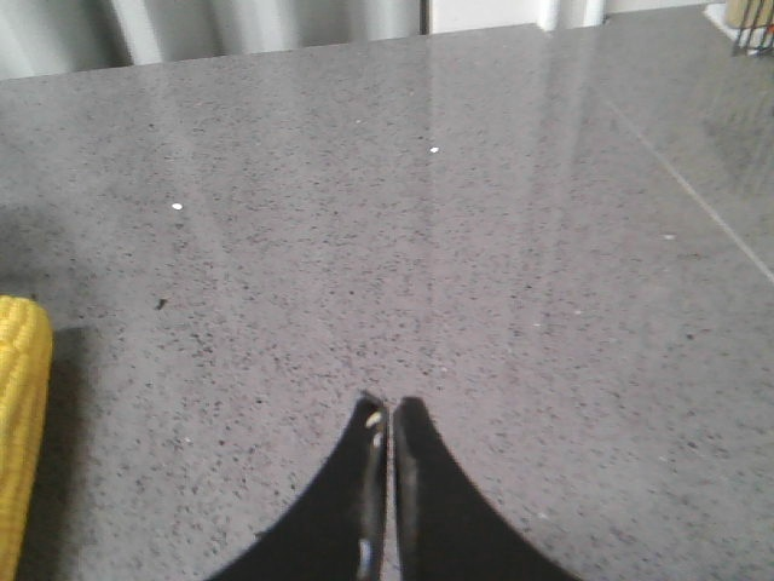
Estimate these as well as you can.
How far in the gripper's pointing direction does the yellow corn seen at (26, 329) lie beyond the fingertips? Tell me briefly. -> 16.0 centimeters.
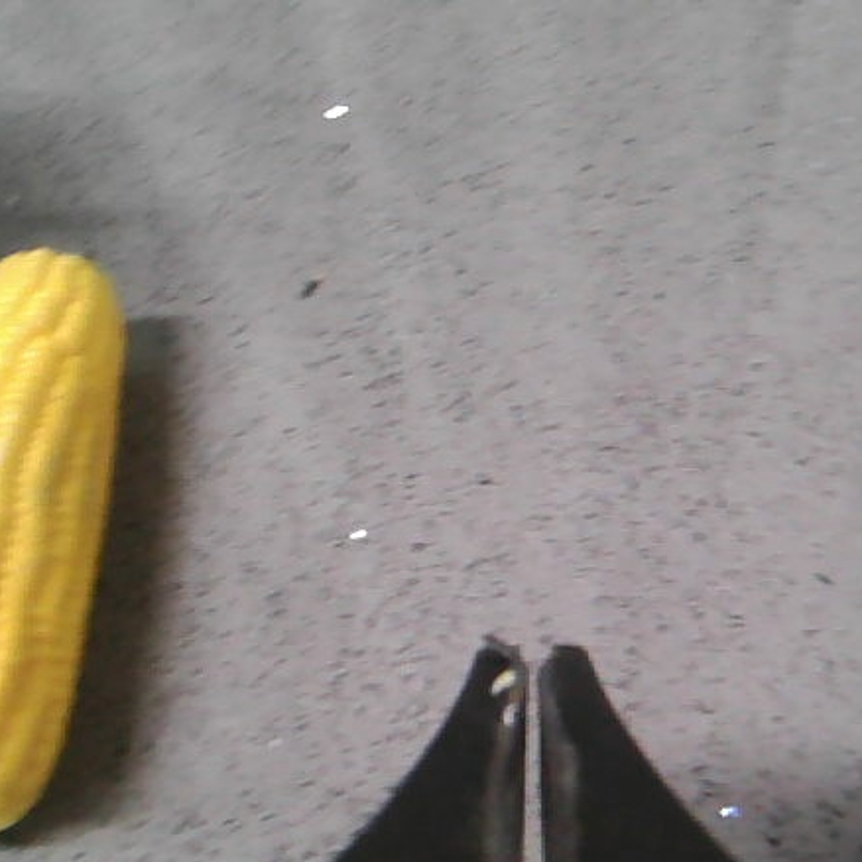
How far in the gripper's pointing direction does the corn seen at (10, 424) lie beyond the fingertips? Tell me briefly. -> 11.5 centimeters.
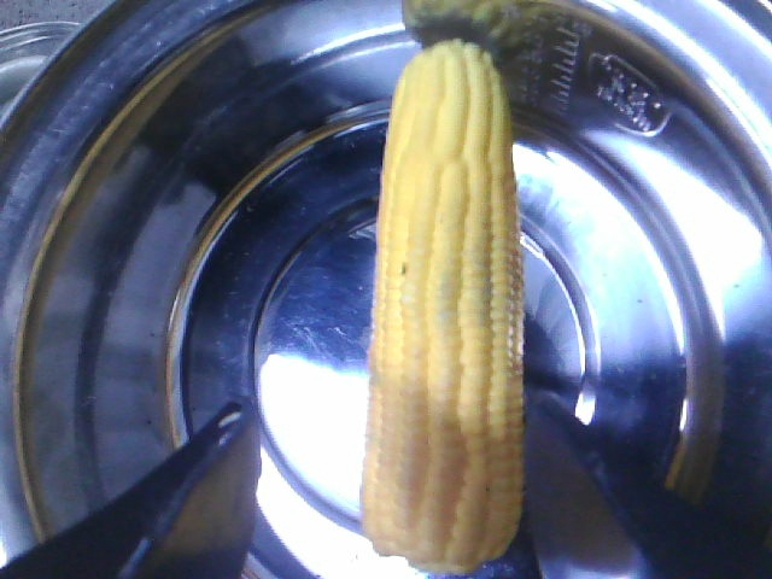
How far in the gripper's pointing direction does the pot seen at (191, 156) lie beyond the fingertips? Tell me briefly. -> 10.0 centimeters.
